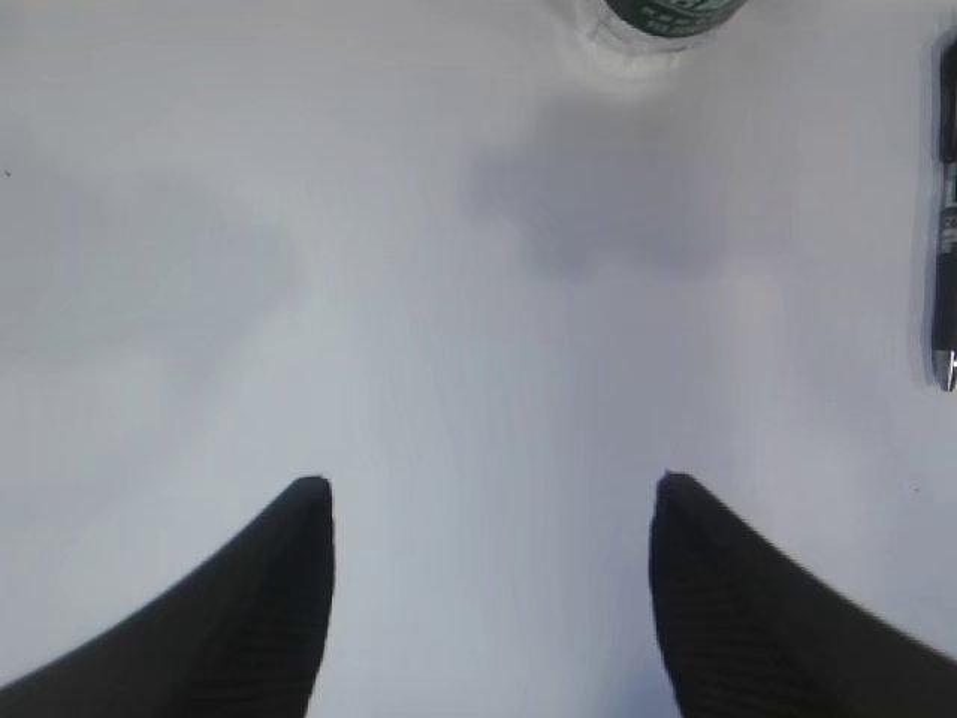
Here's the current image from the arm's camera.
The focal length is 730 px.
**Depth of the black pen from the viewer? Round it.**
About 28 centimetres.

